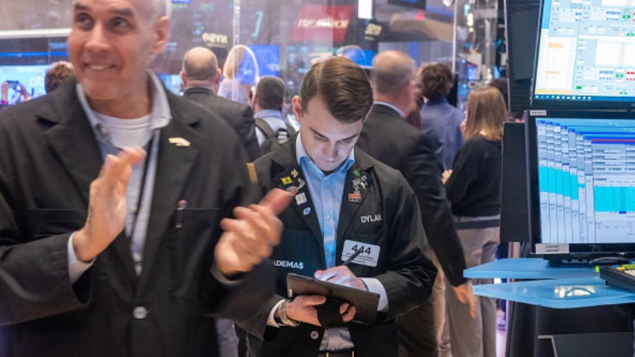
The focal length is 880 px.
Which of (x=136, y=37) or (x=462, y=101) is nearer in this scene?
(x=136, y=37)

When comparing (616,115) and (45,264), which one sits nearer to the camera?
(45,264)

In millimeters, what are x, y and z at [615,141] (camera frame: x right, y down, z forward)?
(977, -121, 2879)

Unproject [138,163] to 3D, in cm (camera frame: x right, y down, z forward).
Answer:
(-39, -3, 190)

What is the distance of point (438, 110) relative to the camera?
6609mm

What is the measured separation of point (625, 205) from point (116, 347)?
1.77 m

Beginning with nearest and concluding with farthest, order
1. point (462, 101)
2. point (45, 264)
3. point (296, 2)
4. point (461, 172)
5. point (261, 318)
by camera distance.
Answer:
point (45, 264) < point (261, 318) < point (461, 172) < point (296, 2) < point (462, 101)

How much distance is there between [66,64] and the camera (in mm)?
5355

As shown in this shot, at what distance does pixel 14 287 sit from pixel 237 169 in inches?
22.9

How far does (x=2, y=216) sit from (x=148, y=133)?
0.39m

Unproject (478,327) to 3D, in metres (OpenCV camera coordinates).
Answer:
(1.06, 0.98, 5.75)

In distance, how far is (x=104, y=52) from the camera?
76.4 inches

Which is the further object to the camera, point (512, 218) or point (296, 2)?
point (296, 2)

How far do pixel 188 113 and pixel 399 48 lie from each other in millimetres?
7441

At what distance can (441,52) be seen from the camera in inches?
398

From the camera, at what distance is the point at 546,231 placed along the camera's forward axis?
283 cm

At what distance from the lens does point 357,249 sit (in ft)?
9.29

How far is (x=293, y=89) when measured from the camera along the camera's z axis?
7.71m

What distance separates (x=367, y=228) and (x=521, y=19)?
36.3 inches

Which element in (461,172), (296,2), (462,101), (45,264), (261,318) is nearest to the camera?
(45,264)

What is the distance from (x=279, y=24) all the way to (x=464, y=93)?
3.14m

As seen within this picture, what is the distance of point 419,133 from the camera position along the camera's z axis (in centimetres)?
415

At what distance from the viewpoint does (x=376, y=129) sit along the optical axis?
13.6 feet
